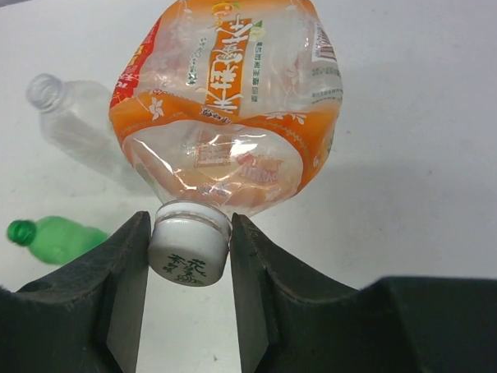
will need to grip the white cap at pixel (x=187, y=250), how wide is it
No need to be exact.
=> 1 inch
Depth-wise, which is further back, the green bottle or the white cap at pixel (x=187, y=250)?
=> the green bottle
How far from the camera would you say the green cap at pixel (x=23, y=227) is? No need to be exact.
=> 16 inches
